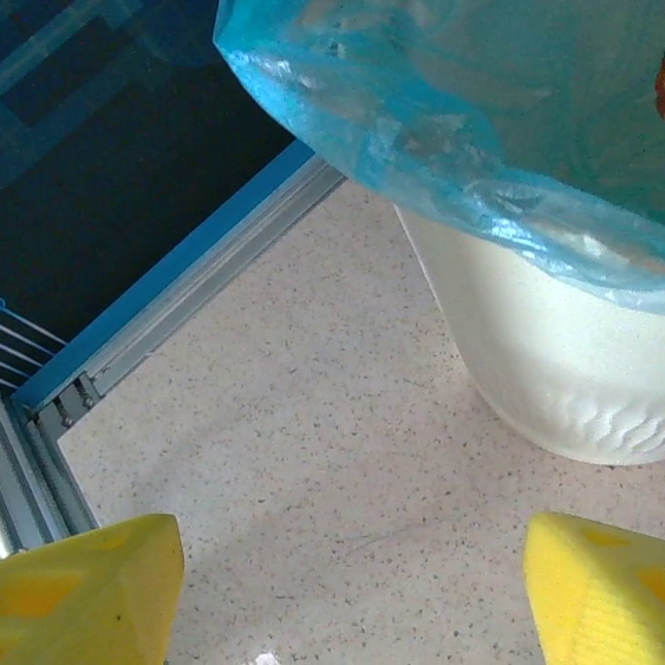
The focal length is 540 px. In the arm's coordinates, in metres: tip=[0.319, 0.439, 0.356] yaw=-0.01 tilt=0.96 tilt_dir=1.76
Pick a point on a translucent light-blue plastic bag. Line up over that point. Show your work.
Translucent light-blue plastic bag: at (450, 125)
Going straight down, the gripper lands at: (479, 598)
Error right in the image ≈ 0.025 m, after correcting for the viewing angle (in raw pixels, the point is left of the landing spot)
Error up in the image ≈ 0.113 m
Image right, in the arm's axes = (cos(yaw), sin(yaw)) = (cos(-0.01), sin(-0.01)) = (1.000, -0.010)
Image up, in the arm's axes = (-sin(yaw), cos(yaw)) = (0.010, 1.000)
Move = error right × image right + error up × image up = 0.025 × (1.000, -0.010) + 0.113 × (0.010, 1.000) = (0.026, 0.113) m
Target = tip + move = (0.319, 0.439) + (0.026, 0.113) = (0.345, 0.552) m
Distance to move = √(0.026² + 0.113²) = 0.116 m
Lined up before moving (within 0.02 m)? 0.116 ≥ 0.02, so no
